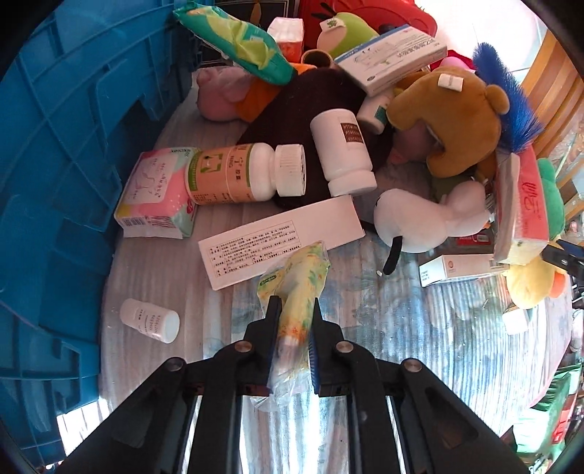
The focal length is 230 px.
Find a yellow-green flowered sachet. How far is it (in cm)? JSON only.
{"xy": [298, 288], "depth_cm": 11.3}
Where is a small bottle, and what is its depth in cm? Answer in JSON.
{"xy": [150, 321], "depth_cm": 14.1}
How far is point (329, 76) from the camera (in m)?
0.189
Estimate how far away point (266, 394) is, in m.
0.064
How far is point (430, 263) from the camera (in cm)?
18.9
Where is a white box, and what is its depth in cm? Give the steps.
Position in the image: (281, 241)
Opposite edges: (204, 267), (356, 212)
Size in pixels = √((356 - 204)² + (267 - 212)²) = 162 px
Actual size ≈ 13.6 cm
Depth = focal length · actual size / size in pixels = 230 · 13.6 / 162 = 19.3 cm
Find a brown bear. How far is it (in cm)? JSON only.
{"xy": [449, 120], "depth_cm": 13.2}
